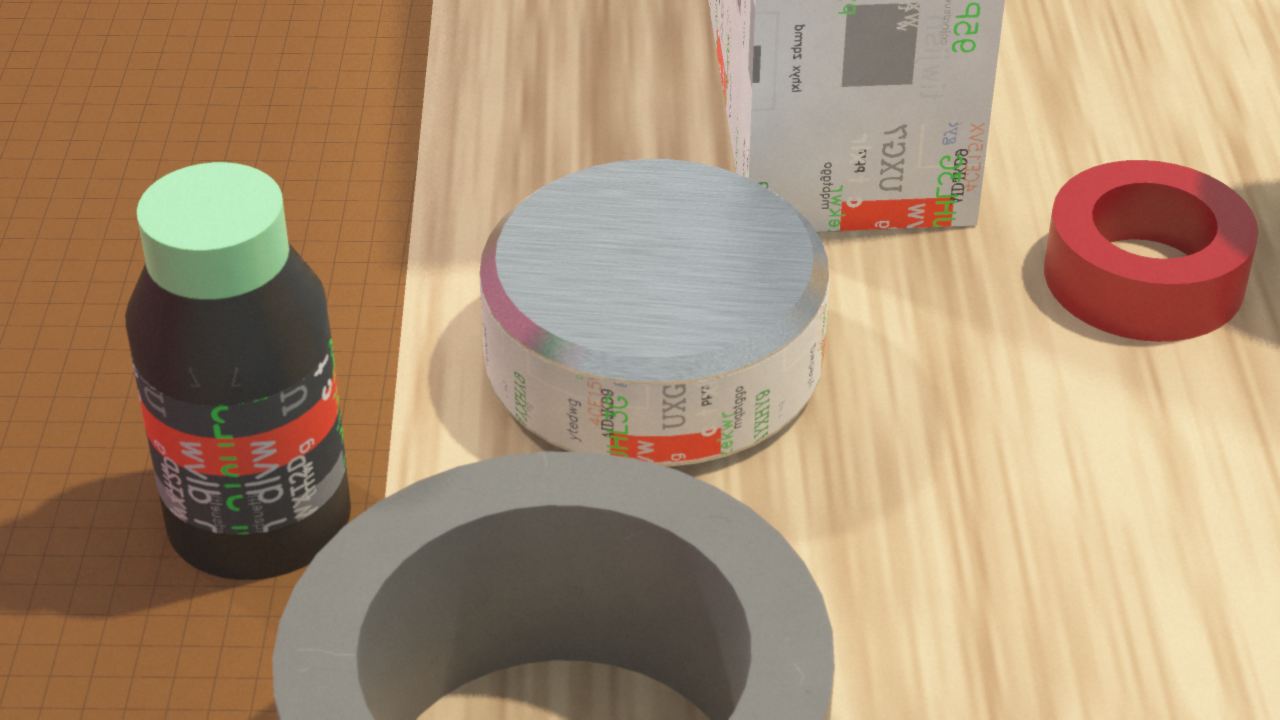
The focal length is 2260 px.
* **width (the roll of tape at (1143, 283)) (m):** 0.051
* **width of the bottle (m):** 0.042
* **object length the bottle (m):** 0.097
